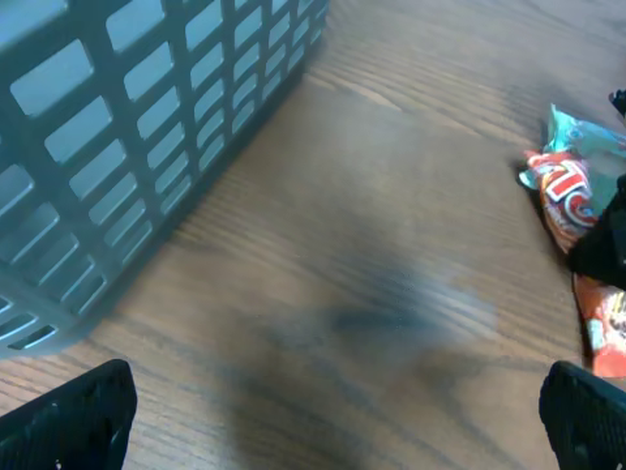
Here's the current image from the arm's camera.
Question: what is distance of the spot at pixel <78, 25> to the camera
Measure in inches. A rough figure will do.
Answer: 5 in

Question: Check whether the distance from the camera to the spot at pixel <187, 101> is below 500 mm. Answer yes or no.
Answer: yes

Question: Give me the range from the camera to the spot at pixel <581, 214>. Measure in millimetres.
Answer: 294 mm

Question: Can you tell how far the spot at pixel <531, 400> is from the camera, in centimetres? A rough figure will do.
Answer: 25 cm

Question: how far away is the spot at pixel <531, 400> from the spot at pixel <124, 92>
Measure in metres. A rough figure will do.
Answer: 0.27 m

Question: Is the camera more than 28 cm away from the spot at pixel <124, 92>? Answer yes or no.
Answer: no

